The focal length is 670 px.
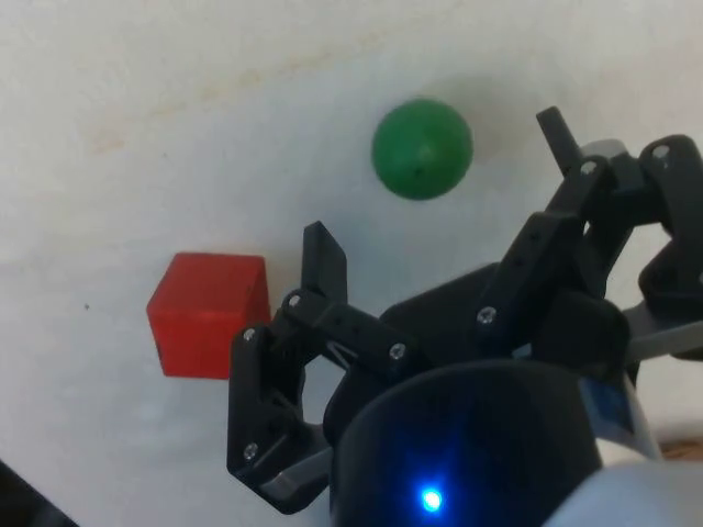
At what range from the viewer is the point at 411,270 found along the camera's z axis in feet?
1.190

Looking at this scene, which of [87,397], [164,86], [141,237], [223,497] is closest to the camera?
[164,86]

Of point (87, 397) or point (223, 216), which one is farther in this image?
point (87, 397)

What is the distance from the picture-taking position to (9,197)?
1.187ft

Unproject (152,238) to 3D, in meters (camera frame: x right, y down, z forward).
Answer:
(-0.110, -0.020, 0.368)

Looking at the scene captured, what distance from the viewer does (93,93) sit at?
319mm

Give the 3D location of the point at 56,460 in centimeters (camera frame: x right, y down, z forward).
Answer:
(-22.3, 13.9, 50.7)

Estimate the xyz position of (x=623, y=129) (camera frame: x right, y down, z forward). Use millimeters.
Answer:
(121, -66, 302)

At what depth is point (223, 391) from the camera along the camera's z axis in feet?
1.440

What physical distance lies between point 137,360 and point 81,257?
0.082m

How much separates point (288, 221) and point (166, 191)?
0.065 meters

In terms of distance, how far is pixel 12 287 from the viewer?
1.319 ft

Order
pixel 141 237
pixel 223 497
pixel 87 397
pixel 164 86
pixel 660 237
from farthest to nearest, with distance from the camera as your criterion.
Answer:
pixel 223 497 > pixel 87 397 > pixel 141 237 > pixel 660 237 > pixel 164 86

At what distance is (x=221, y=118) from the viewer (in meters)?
0.320

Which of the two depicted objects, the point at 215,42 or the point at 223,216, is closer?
the point at 215,42

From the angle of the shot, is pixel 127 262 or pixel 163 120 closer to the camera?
pixel 163 120

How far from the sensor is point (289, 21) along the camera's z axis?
28.9 centimetres

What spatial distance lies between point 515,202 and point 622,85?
0.232ft

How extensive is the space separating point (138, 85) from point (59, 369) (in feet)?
0.716

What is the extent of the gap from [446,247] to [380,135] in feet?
0.285

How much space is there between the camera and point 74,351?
0.430 meters

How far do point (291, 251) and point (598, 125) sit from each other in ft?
0.543

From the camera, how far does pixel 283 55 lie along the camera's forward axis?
29.8 centimetres
